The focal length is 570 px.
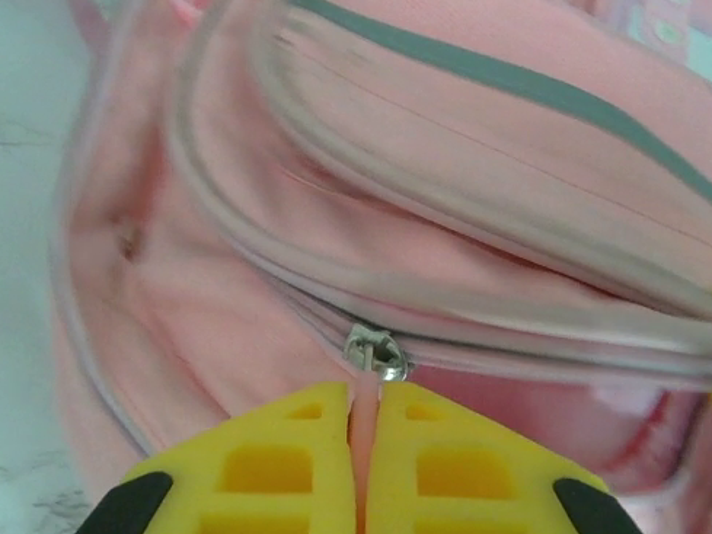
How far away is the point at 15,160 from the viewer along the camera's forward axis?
0.744 feet

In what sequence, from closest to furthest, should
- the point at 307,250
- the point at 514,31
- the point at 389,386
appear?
the point at 389,386, the point at 307,250, the point at 514,31

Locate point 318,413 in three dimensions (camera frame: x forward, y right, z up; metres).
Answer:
(0.081, -0.005, -0.021)

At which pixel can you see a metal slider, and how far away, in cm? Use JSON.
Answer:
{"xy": [379, 355], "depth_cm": 10.5}

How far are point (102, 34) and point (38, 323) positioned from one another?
13.5cm

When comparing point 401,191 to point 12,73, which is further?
point 12,73

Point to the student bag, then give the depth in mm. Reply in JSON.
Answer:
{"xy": [504, 111], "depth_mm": 166}

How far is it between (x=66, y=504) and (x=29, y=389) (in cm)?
4.3

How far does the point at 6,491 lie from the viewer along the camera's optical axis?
199mm

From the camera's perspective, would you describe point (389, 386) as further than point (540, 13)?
No

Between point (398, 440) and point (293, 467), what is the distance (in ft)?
0.044

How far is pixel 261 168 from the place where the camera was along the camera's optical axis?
137 millimetres

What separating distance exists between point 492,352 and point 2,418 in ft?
0.600

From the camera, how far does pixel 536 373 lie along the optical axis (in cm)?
10.8

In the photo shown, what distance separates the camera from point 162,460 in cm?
6.8

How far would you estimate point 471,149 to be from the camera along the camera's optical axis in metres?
0.148

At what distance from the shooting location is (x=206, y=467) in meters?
0.066

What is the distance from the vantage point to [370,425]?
0.077 meters

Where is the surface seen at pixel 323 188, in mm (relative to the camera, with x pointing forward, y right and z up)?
(137, -8, 19)
